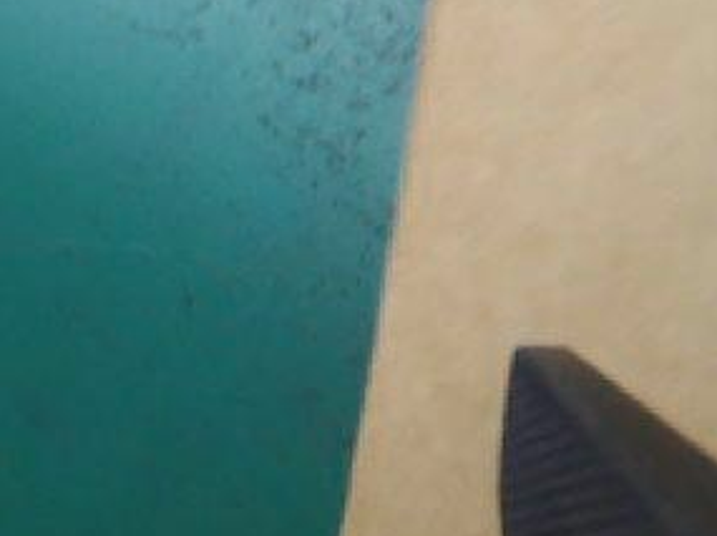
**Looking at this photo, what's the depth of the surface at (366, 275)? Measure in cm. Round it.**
From where the picture was taken, the surface at (366, 275) is about 42 centimeters away.

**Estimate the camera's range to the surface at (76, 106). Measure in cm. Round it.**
The surface at (76, 106) has a depth from the camera of 47 centimeters.

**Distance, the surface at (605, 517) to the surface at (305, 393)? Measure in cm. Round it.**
As the crow flies, the surface at (605, 517) to the surface at (305, 393) is 33 centimeters.

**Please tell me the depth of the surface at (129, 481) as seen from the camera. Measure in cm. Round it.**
The surface at (129, 481) sits 45 centimeters from the camera.

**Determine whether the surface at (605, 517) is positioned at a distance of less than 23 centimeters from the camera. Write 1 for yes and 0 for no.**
1

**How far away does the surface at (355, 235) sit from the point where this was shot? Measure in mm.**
The range from the camera to the surface at (355, 235) is 416 millimeters.

